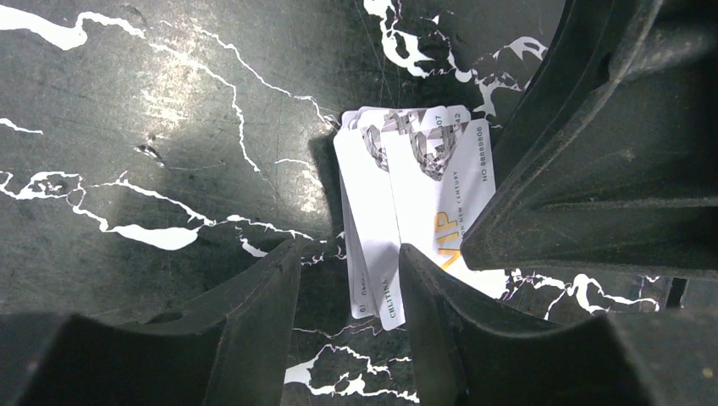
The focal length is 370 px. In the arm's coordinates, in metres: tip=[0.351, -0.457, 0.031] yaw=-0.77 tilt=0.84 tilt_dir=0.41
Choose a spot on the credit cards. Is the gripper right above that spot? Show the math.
Credit cards: pixel (423, 194)
Going straight down, the gripper lands at: (337, 244)
Offset right in the picture: about 0.033 m
Offset up in the picture: about 0.022 m
Picture right, in the arm's axes = (cos(yaw), sin(yaw)) = (cos(-0.77), sin(-0.77)) = (0.718, -0.696)
Picture up, in the arm's axes = (-sin(yaw), cos(yaw)) = (0.696, 0.718)
Move = offset right * picture right + offset up * picture up = 0.033 * (0.718, -0.696) + 0.022 * (0.696, 0.718) = (0.039, -0.007) m
New position = tip + move = (0.351, -0.457) + (0.039, -0.007) = (0.390, -0.464) m
Distance to move = sqrt(0.039^2 + (-0.007)^2) = 0.040 m
Lined up (within 0.02 m)? 0.040 >= 0.02, so no
